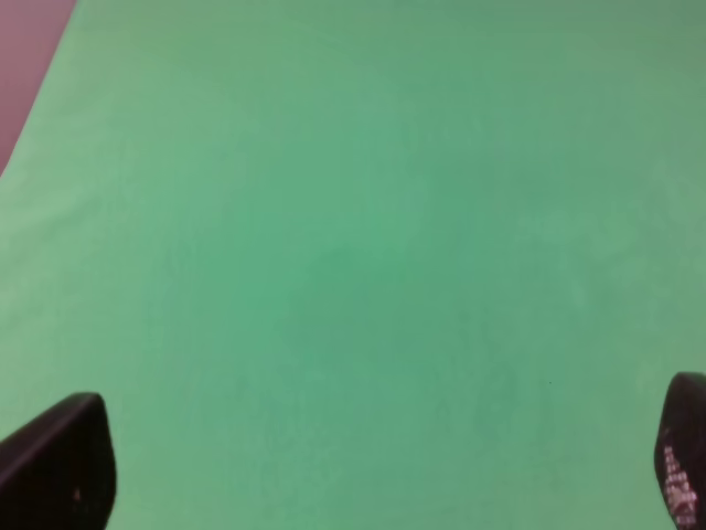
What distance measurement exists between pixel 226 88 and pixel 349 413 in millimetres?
226

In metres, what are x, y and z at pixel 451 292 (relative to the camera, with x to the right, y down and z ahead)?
(0.052, 0.016, 0.352)

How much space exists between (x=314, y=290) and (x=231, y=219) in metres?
0.07

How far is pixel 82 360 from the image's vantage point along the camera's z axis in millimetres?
336

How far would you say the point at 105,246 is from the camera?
0.37 metres

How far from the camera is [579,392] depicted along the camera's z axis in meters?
0.32

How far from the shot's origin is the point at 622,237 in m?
0.37

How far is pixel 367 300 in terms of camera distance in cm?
35.0

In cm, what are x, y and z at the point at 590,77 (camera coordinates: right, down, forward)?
(15.1, -11.6, 42.8)

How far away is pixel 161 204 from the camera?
0.38 meters

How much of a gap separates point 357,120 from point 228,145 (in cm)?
8.0

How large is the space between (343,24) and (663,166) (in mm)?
223

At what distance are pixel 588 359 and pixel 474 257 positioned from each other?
77mm

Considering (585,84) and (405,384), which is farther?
(585,84)

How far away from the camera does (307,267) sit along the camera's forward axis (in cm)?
36.1

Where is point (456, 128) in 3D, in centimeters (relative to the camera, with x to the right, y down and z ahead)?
(6.3, -8.0, 40.9)

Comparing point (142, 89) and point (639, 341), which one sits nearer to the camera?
point (639, 341)

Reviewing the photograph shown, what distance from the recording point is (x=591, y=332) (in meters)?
0.34

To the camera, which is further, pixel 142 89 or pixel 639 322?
pixel 142 89

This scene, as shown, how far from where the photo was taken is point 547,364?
1.085 ft

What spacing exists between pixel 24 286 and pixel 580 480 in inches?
11.53
